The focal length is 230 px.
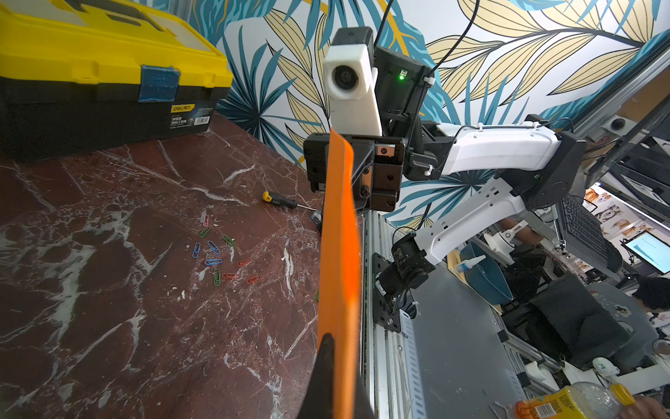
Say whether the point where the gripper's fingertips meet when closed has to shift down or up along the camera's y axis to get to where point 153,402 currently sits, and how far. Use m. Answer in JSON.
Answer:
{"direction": "down", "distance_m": 0.143}

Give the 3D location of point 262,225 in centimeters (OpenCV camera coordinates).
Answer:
(-15.4, 3.4, 50.5)

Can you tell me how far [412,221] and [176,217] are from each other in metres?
0.73

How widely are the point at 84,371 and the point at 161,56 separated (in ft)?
1.37

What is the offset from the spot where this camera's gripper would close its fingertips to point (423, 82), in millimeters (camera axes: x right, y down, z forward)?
(102, -185, 174)

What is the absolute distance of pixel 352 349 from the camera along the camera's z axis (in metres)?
0.07

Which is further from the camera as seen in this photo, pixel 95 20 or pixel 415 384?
pixel 415 384

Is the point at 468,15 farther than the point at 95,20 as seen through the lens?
Yes

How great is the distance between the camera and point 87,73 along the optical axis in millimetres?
306

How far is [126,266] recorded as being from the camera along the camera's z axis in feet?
1.03

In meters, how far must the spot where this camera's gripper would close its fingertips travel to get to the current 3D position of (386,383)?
0.41

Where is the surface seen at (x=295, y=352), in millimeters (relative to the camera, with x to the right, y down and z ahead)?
(-62, 211, 367)

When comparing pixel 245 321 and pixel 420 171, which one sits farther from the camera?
pixel 245 321

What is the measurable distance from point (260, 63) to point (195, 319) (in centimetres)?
62.3

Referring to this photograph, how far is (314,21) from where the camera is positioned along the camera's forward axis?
1.957ft

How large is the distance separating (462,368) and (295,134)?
2.431 feet

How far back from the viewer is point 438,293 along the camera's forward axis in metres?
0.72

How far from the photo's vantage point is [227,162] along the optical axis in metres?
0.57

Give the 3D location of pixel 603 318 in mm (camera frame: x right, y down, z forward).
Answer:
(1965, 753, 1710)

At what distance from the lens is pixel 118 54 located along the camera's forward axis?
13.03 inches

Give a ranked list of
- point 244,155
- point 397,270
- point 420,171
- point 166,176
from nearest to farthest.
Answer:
point 420,171
point 166,176
point 397,270
point 244,155

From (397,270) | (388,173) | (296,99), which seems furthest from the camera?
(296,99)

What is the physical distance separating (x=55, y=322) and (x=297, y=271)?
315 mm

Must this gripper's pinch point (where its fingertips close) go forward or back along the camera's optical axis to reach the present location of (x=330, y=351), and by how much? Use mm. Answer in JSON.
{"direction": "back", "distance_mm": 23}

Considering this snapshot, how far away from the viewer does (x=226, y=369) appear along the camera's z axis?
30.4 centimetres

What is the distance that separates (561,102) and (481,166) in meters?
0.51

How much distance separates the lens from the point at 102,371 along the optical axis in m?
0.24
